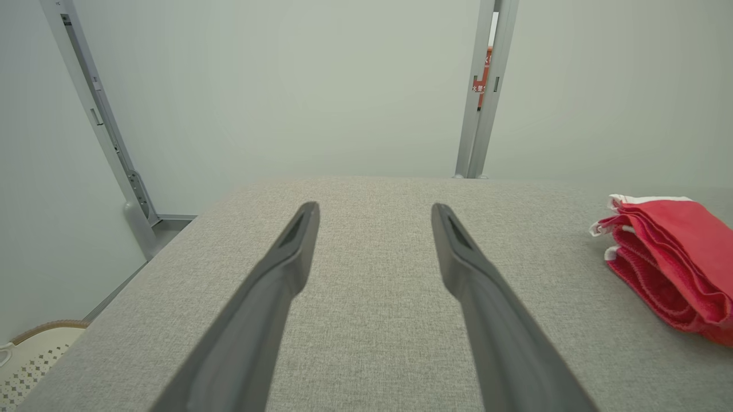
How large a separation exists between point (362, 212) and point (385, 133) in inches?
16.47

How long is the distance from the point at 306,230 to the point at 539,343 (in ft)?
0.218

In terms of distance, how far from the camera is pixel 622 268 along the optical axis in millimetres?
262

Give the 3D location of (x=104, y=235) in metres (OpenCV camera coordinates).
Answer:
(-0.578, 0.087, 0.589)

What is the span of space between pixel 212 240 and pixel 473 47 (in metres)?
0.660

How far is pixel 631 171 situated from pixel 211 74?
115.3cm

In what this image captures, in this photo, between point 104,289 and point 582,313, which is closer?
point 582,313

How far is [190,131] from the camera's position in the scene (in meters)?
0.767

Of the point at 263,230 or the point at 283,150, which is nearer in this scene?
the point at 263,230

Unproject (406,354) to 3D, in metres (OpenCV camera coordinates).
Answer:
(0.030, 0.120, 0.208)

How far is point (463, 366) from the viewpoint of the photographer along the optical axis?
0.201m

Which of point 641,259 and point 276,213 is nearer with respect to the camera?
point 641,259

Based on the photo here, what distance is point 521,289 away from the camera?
256 millimetres

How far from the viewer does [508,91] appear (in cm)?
67.4

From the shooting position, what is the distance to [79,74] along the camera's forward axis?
518 mm

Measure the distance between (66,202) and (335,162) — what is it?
57.7cm

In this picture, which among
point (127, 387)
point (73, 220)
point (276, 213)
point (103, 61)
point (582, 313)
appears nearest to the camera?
point (127, 387)

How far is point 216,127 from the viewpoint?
29.83 inches

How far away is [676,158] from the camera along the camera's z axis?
71.8 centimetres

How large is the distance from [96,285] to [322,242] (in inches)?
23.94

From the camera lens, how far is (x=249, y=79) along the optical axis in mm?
692

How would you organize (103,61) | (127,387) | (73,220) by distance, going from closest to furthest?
1. (127,387)
2. (73,220)
3. (103,61)

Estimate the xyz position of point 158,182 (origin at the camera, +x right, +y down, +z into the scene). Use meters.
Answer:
(-0.650, -0.044, 0.850)
